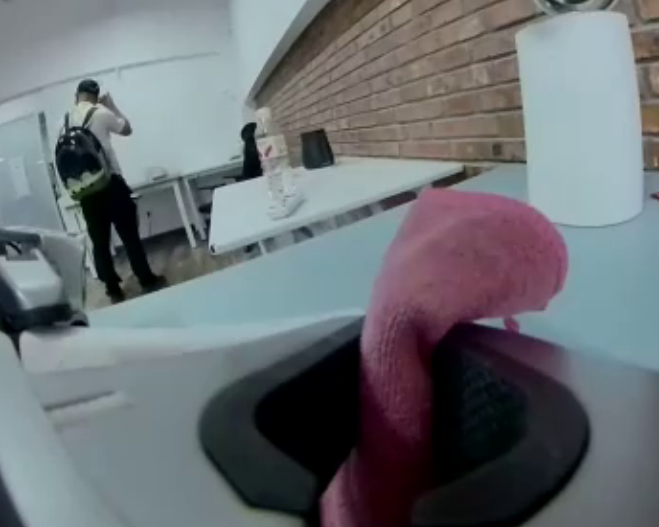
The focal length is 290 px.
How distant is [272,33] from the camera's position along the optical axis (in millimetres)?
1323

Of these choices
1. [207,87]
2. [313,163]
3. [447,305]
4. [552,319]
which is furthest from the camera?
[207,87]

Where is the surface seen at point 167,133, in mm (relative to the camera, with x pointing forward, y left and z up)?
(3106, 1976, 1387)

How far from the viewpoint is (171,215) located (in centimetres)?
334.9

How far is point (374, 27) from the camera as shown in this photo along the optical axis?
2.406ft

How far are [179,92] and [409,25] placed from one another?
3398mm

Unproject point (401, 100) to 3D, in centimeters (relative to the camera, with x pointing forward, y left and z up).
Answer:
(76.9, -20.7, 49.2)

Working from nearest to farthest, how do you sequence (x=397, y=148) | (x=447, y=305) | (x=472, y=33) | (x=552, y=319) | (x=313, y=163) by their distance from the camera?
1. (x=447, y=305)
2. (x=552, y=319)
3. (x=472, y=33)
4. (x=397, y=148)
5. (x=313, y=163)

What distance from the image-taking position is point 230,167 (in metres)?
3.175

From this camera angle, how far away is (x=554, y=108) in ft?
0.637

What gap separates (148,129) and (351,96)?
3109 millimetres

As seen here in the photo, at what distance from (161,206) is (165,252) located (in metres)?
0.662

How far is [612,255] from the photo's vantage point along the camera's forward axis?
17.3 cm

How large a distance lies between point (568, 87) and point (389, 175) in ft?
1.822

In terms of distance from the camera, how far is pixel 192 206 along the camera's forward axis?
300.1 cm

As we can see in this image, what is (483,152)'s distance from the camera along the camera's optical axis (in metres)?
0.571

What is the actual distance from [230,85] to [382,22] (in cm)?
309.7

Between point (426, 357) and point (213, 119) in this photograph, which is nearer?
point (426, 357)

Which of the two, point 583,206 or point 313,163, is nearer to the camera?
point 583,206

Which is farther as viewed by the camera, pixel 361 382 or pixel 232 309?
pixel 232 309

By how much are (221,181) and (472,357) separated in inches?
137.40

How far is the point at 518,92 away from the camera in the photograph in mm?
420

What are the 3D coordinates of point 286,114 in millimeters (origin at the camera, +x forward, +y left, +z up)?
(2063, 376, 1118)
